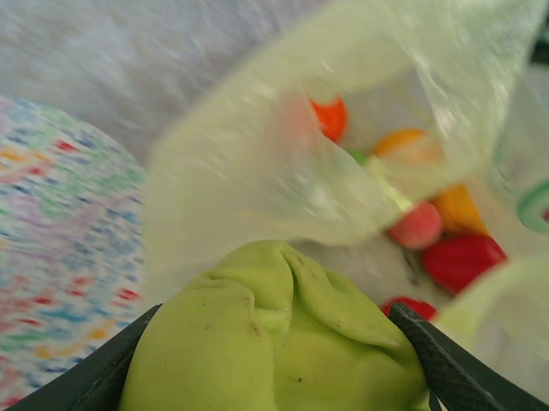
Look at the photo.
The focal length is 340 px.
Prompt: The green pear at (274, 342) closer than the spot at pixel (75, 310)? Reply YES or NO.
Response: YES.

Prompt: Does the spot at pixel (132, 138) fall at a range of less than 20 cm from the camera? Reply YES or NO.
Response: NO.

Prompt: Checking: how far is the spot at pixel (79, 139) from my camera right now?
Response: 24.9 cm.

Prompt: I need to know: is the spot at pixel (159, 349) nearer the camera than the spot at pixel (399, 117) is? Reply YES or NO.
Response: YES.

